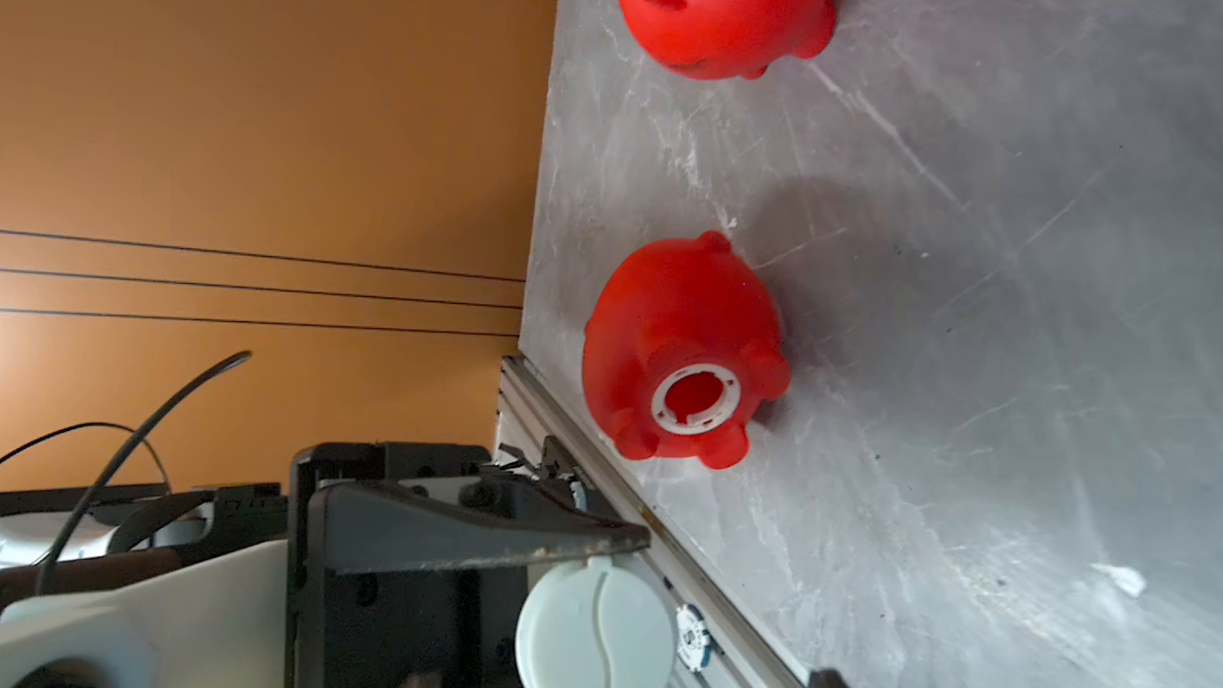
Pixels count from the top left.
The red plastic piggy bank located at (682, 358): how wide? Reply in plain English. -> The estimated width of the red plastic piggy bank located at (682, 358) is 104 millimetres.
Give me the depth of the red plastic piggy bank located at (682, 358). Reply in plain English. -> In camera coordinates, the red plastic piggy bank located at (682, 358) has a depth of 269 millimetres.
